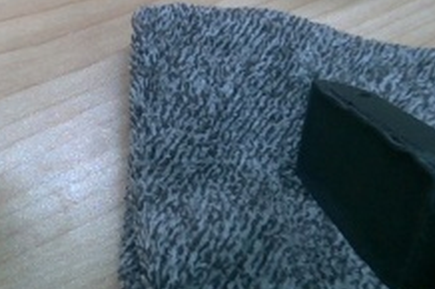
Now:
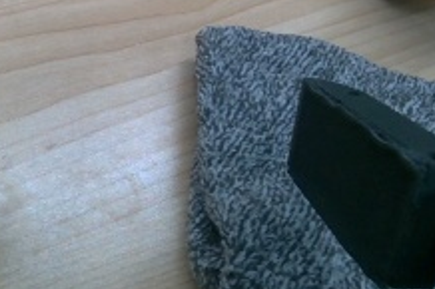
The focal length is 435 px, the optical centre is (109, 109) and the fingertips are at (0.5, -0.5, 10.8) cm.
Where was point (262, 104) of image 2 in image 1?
[204, 96]
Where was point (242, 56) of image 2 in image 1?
[180, 40]
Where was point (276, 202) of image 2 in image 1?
[213, 220]
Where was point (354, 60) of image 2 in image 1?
[318, 32]
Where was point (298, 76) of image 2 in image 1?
[248, 59]
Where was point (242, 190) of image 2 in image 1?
[176, 205]
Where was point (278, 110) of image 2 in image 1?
[223, 102]
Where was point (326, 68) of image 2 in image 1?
[283, 45]
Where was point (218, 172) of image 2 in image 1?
[148, 185]
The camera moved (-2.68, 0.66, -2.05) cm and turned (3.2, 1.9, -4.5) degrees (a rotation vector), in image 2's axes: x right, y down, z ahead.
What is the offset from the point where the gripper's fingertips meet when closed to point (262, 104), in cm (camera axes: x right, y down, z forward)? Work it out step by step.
Same point in image 1: (204, 96)
Lens distortion: small
Without the rotation = (204, 96) rotated by (-3.2, -1.9, 4.5) degrees = (189, 127)
Parallax in x = 189 - 262 = -73 px
Pixels from centre = 189 - 109 = 80 px
Depth = (focal length · move right - pixels from centre · move ahead) / parallax = (435 · (-2.68) - 80 · (-2.05)) / (-73) = (-1165.8 - (-164)) / (-73) = -1001.8 / (-73) = 13.7 cm
Right of the camera = (x - centre x) · depth / focal length = (262 - 109) · 13.7 / 435 = 4.8 cm
Down from the camera = (y - centre y) · depth / focal length = (104 - 109) · 13.7 / 435 = -0.2 cm
From the fingertips = (right, down, depth) - fingertips = (4.8, -0.2, 13.7) - (0.5, -0.5, 10.8) = (4.3, 0.3, 2.9) cm
Would the fingertips close on that exact spot? no
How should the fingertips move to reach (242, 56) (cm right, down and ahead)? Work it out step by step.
Same point in image 1: (180, 40)
Lens distortion: small
Without the rotation = (180, 40) rotated by (-3.2, -1.9, 4.5) degrees = (169, 70)
Parallax in x = 169 - 242 = -73 px
Pixels from centre = 169 - 109 = 60 px
Depth = (focal length · move right - pixels from centre · move ahead) / parallax = (435 · (-2.68) - 60 · (-2.05)) / (-73) = (-1165.8 - (-123)) / (-73) = -1042.8 / (-73) = 14.3 cm
Right of the camera = (x - centre x) · depth / focal length = (242 - 109) · 14.3 / 435 = 4.4 cm
Down from the camera = (y - centre y) · depth / focal length = (56 - 109) · 14.3 / 435 = -1.7 cm
From the fingertips = (right, down, depth) - fingertips = (4.4, -1.7, 14.3) - (0.5, -0.5, 10.8) = (3.9, -1.2, 3.5) cm
Would the fingertips close on that exact spot? no
